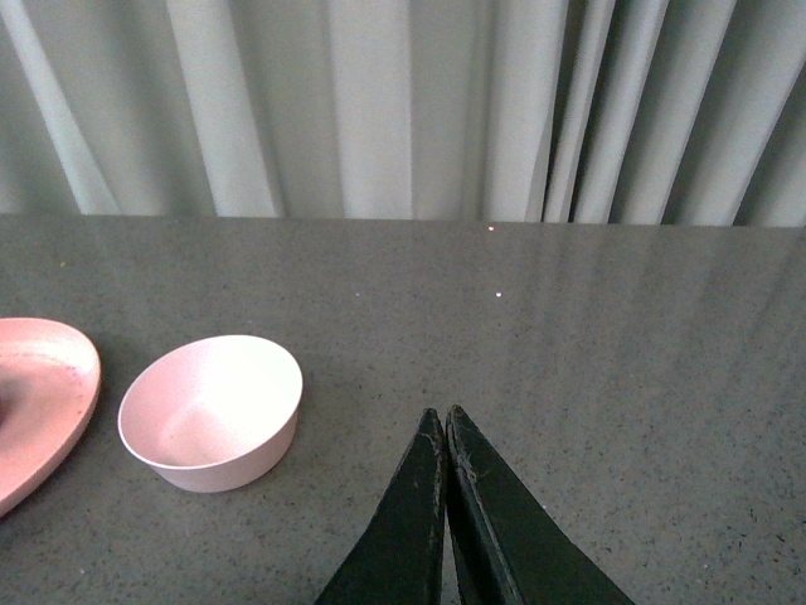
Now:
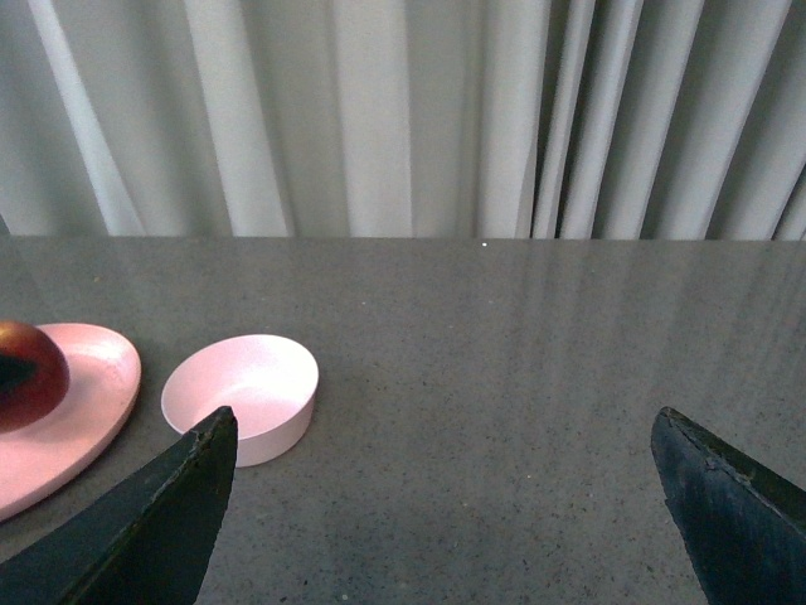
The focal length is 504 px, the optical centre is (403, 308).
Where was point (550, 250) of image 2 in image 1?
[564, 235]
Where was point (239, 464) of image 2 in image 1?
[211, 491]
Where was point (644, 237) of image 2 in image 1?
[666, 222]
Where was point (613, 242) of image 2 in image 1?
[633, 228]
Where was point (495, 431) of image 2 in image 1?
[505, 450]
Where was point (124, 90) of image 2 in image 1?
[88, 50]
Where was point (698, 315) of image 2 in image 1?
[729, 313]
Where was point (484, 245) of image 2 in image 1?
[490, 229]
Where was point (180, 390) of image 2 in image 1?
[142, 403]
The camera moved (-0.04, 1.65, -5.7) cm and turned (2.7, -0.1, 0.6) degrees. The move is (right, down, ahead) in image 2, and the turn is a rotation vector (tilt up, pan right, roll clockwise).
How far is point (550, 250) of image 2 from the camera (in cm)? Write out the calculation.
Match in image 1: (564, 235)
Lens distortion: small
Corrected for the turn = (564, 235) rotated by (-2.7, 0.1, -0.6) degrees = (563, 257)
Disparity in x = 563 - 550 = 13 px
Pixels from centre = 563 - 403 = 160 px
Depth = (focal length × move right - pixels from centre × move ahead) / disparity = (504 × (-0.04) - 160 × (-5.7)) / 13 = (-20.16 - (-912)) / 13 = 891.84 / 13 = 68.6 cm
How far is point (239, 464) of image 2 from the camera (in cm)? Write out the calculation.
Match in image 1: (211, 491)
Lens distortion: small
Corrected for the turn = (211, 491) rotated by (-2.7, 0.1, -0.6) degrees = (211, 520)
Disparity in y = 520 - 464 = 56 px
Pixels from centre = 520 - 308 = 212 px
Depth = (focal length × move down - pixels from centre × move ahead) / disparity = (504 × 1.65 - 212 × (-5.7)) / 56 = (831.6 - (-1208.4)) / 56 = 2040 / 56 = 36.4 cm
